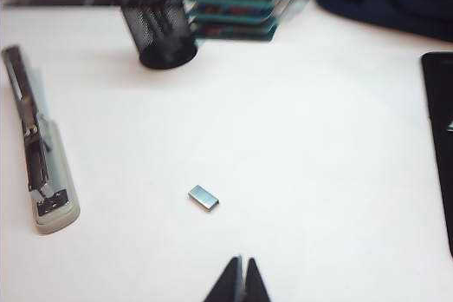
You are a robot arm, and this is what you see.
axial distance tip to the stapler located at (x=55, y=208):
7.9 inches
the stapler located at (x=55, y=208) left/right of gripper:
Left
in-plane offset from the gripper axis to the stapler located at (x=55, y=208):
8.0 inches left; 7.3 inches down
